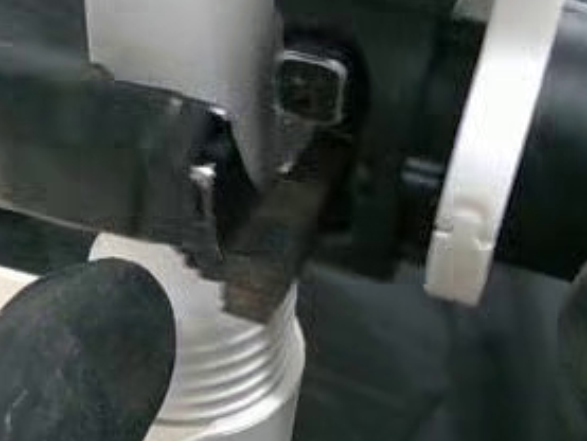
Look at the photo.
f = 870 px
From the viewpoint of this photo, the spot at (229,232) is 14.3 cm away.
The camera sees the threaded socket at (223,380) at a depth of 19.8 cm.
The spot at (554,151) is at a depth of 14.0 cm.
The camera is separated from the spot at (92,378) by 7.8 cm.
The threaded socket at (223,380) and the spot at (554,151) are 9.5 cm apart.
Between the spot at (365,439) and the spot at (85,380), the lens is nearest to the spot at (85,380).
